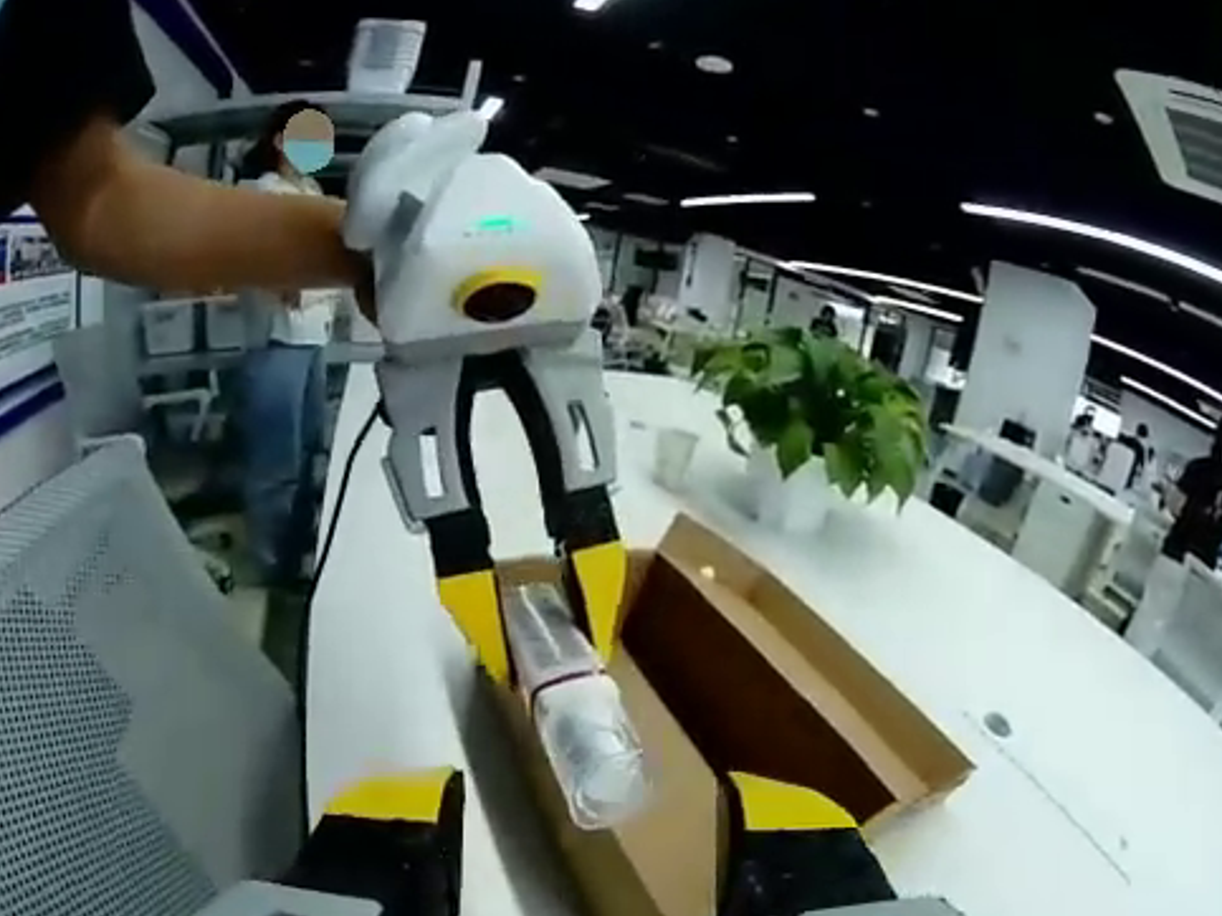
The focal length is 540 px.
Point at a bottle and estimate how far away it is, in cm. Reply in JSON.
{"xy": [588, 735], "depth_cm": 14.1}
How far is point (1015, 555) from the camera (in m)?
2.35
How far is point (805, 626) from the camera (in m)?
0.47
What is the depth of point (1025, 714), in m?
0.42
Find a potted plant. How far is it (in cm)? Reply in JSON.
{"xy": [818, 418], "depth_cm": 64.6}
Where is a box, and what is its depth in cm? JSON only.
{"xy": [732, 674], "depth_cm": 35.8}
